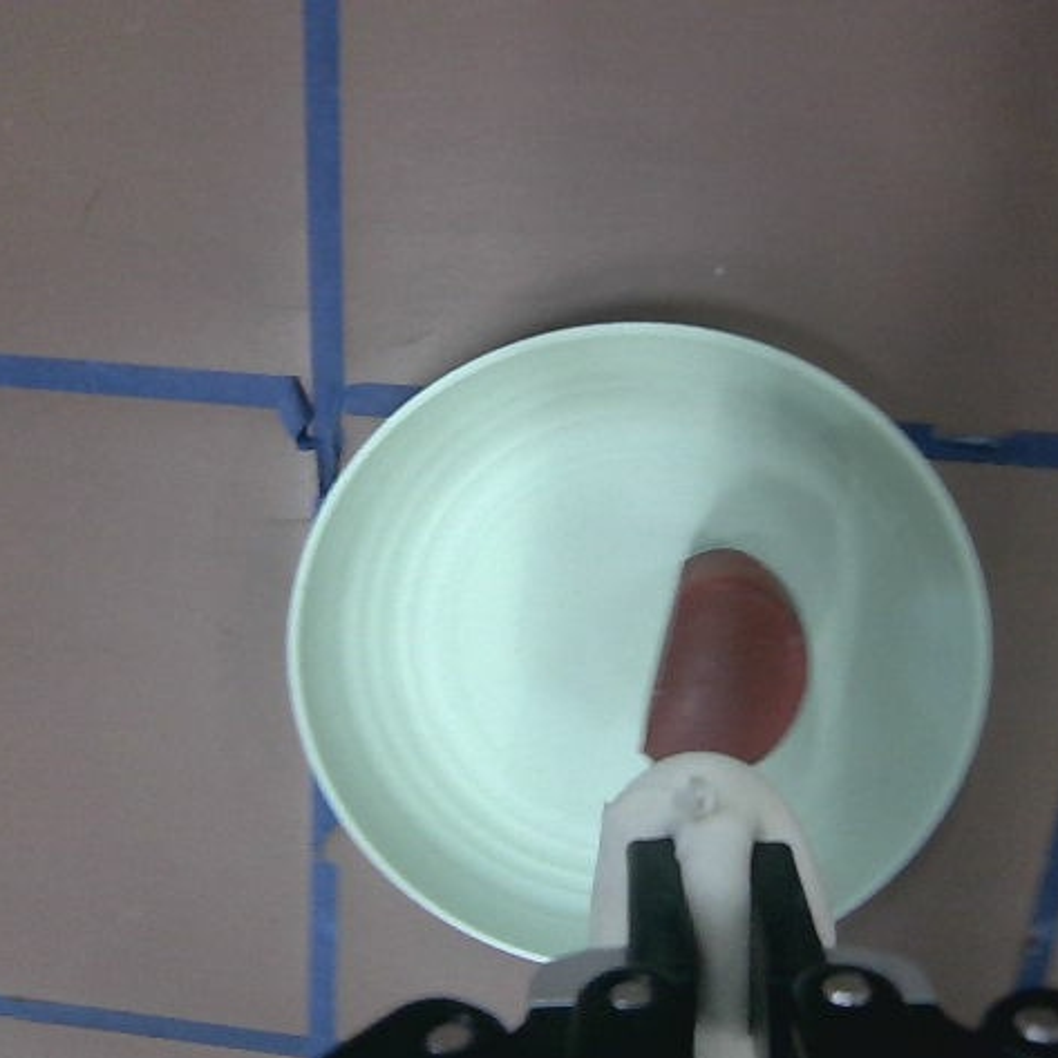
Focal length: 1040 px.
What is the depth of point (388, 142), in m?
0.284
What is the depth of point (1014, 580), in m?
0.302
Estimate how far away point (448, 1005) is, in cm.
11.0
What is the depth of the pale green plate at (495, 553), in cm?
29.2
